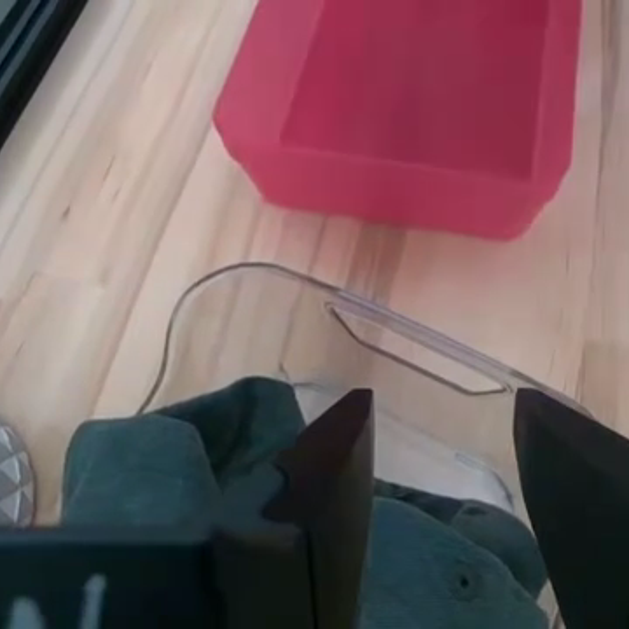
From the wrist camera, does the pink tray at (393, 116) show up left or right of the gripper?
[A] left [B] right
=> [A] left
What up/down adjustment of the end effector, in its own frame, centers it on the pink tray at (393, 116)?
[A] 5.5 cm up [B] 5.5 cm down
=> [A] 5.5 cm up
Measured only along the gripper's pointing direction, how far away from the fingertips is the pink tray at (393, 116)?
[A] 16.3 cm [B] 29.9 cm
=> [B] 29.9 cm
